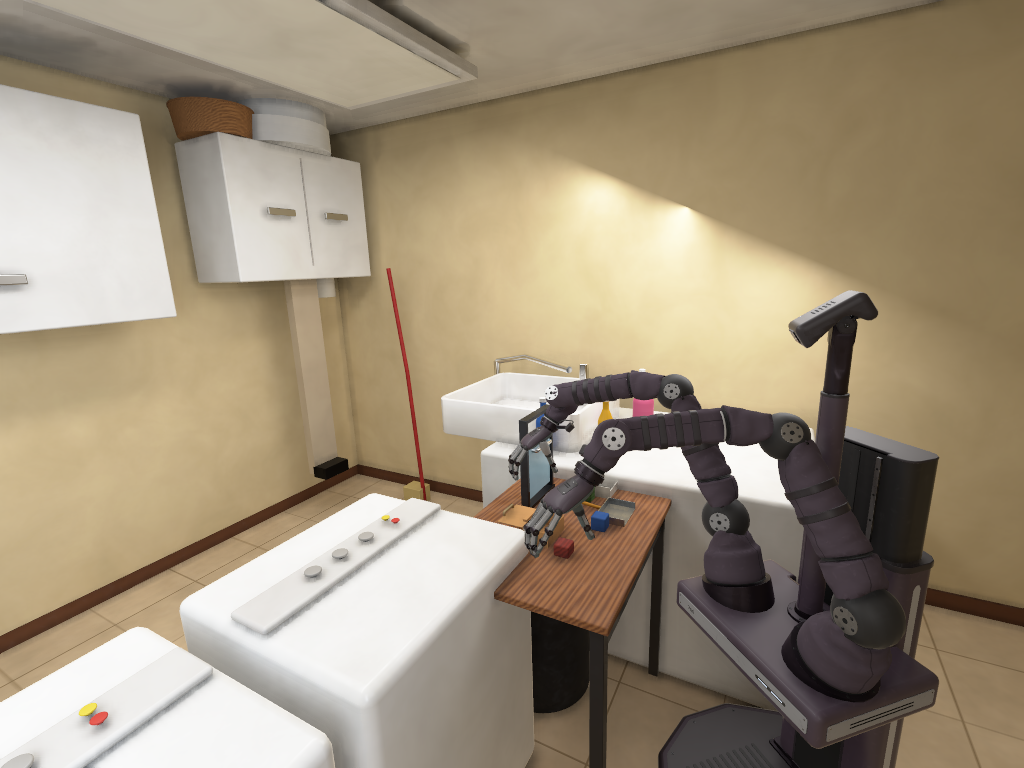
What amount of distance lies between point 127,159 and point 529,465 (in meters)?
2.206

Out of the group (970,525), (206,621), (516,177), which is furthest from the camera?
(516,177)

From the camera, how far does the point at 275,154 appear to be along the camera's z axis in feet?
9.153

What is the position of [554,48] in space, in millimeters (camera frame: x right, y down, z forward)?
(191, -1505, 2223)

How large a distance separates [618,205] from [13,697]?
2.779m

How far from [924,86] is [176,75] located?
3.302 meters

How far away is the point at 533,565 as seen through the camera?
145.6 centimetres

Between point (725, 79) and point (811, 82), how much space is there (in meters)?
0.360

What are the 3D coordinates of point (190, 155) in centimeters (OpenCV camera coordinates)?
(-171.5, -121.9, 264.4)

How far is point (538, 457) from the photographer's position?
71.74 inches

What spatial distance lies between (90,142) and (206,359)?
4.089ft

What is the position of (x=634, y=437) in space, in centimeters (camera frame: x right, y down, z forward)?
(26.2, 11.5, 106.1)

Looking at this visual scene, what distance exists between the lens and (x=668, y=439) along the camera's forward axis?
1052mm

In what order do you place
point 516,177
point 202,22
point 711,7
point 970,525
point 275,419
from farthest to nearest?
point 275,419 → point 516,177 → point 970,525 → point 711,7 → point 202,22

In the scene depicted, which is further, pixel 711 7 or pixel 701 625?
pixel 711 7

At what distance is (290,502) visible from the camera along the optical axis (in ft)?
11.679

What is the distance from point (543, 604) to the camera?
1.287 metres

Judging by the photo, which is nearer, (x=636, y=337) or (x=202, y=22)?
(x=202, y=22)

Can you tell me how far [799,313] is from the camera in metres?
2.370

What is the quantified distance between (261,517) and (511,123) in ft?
9.799

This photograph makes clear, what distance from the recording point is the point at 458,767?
4.116 feet

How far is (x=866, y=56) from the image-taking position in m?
2.055

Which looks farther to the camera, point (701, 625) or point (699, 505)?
point (699, 505)
